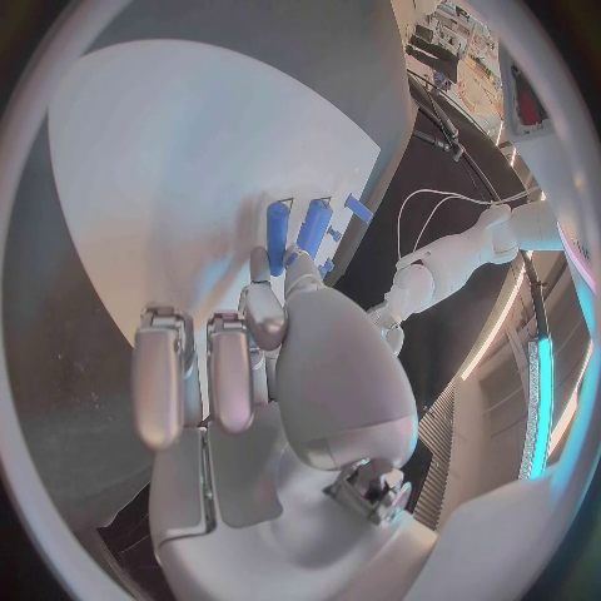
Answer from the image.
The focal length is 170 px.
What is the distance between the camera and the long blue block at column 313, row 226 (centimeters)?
Maybe 14.6 centimeters.
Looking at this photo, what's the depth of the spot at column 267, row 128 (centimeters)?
It's roughly 7.9 centimeters from the lens.
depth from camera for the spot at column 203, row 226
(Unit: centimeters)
Close to 8.5 centimeters.
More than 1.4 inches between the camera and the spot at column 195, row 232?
Yes
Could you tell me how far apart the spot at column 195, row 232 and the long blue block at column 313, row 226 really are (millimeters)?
The distance is about 98 millimeters.
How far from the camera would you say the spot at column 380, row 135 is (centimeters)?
Close to 21.3 centimeters.
